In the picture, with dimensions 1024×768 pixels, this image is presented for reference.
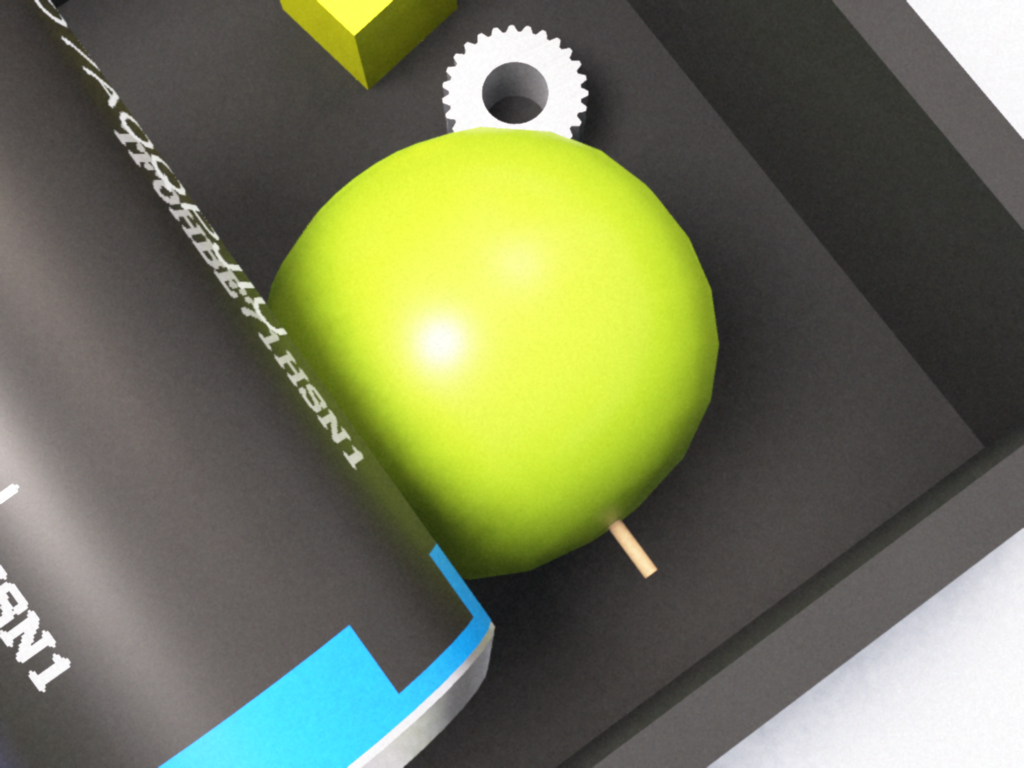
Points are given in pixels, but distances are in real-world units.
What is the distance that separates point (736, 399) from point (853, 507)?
3.0 centimetres

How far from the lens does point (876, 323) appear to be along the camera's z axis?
11.47 inches

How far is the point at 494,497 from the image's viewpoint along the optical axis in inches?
8.70

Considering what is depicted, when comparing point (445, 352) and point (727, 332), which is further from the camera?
point (727, 332)

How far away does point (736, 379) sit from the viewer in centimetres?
28.9

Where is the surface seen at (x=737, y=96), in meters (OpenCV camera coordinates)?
(0.043, -0.055, 0.286)

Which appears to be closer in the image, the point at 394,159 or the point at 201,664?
the point at 201,664

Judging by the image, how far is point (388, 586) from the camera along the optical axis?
0.186 m

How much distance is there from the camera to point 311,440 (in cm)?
19.0

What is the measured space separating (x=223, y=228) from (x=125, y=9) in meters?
0.052

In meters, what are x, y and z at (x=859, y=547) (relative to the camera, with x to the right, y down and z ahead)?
(0.060, 0.028, 0.260)

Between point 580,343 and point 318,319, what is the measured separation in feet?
0.130

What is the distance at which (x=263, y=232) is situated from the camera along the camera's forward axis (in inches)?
11.67

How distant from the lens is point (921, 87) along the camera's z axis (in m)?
0.225

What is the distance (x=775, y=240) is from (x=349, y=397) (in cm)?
11.1

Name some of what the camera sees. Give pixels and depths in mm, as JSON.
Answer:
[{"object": "gear", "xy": [516, 76], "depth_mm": 293}]

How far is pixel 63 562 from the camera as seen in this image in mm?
172

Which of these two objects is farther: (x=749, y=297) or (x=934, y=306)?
(x=749, y=297)
